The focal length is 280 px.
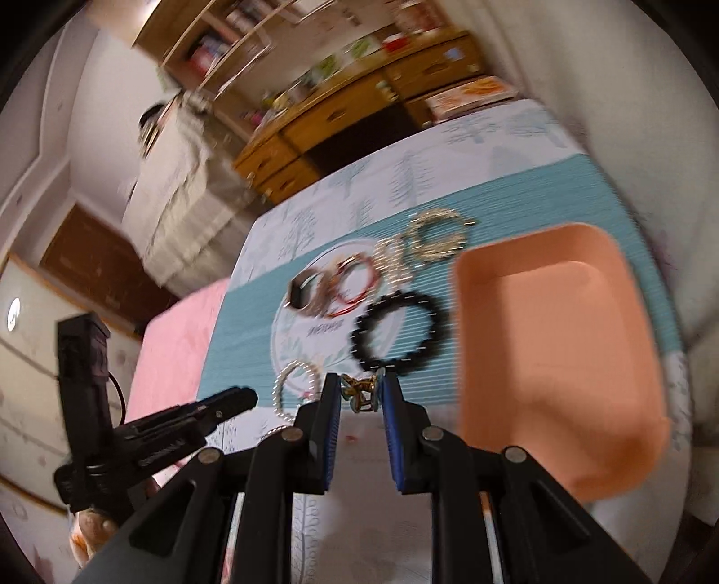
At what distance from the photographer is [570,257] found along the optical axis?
17.1 cm

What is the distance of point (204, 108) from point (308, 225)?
3.997 ft

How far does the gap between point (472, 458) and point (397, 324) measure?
0.638 ft

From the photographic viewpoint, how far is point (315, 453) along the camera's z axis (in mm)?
72

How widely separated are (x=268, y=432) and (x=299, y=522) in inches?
4.46

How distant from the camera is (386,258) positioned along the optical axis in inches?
11.74

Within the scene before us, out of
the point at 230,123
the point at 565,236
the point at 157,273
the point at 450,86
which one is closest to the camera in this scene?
the point at 565,236

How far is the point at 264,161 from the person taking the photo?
3.491 feet

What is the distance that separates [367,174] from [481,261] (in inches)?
11.83

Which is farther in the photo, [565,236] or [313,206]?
[313,206]

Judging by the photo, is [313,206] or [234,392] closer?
[234,392]

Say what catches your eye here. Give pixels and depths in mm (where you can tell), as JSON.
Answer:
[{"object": "black bead bracelet", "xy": [398, 335]}, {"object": "wooden desk", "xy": [359, 112], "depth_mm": 834}, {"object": "orange tray", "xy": [557, 351], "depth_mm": 159}, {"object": "thin pearl-like bracelet", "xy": [295, 391]}, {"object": "small gold ornament", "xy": [359, 393], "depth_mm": 129}]

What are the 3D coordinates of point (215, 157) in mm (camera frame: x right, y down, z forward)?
(-744, -778, 1111)

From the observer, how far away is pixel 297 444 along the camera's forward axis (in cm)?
7.3

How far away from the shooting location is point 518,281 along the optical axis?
19.8 cm

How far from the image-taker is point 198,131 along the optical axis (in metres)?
1.002

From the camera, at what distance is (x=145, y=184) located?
1293 millimetres

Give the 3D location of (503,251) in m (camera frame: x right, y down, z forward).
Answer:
(0.108, -0.044, 0.184)
